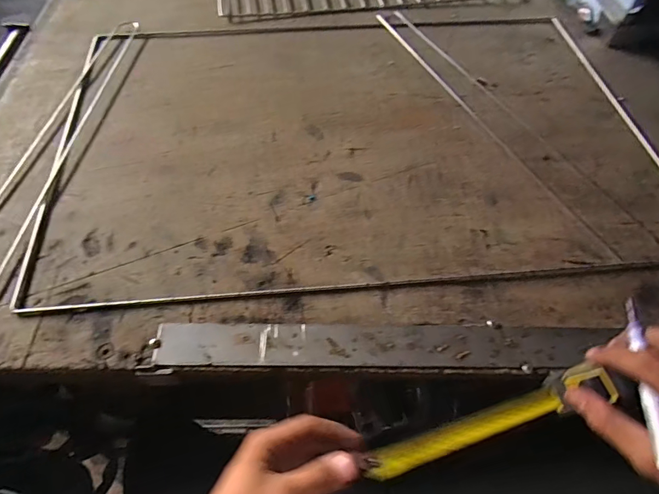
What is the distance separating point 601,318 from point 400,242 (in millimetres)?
248

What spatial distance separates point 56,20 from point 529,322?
1.00m

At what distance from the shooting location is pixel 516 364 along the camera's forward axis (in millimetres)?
463

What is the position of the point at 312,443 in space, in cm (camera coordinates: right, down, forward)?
(-1.5, 16.8, 35.3)

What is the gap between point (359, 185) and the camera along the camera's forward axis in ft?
1.92

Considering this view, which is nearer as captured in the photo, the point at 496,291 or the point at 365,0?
the point at 496,291

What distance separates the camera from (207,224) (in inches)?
21.27

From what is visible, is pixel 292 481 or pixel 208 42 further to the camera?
pixel 208 42

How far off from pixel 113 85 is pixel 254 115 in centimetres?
25.9

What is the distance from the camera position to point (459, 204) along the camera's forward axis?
576mm

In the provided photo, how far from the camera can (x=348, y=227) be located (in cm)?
54.4

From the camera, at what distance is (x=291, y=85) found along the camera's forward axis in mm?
681

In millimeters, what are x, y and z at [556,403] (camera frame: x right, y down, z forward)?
(198, 137, 369)

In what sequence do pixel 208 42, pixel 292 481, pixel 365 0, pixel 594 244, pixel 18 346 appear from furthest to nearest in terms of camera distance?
pixel 365 0 → pixel 208 42 → pixel 594 244 → pixel 18 346 → pixel 292 481

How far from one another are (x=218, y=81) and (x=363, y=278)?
1.404ft

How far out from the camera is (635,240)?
1.812 ft

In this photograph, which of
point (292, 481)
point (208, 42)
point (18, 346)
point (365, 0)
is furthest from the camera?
point (365, 0)

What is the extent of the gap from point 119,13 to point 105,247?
1.868 feet

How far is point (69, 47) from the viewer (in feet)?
2.49

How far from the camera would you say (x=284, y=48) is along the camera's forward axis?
72.9 cm

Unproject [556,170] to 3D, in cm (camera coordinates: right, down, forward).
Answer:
(33.4, -11.3, 62.1)

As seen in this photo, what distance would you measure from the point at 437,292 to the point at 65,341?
1.424 feet

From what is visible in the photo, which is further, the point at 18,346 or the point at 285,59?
the point at 285,59
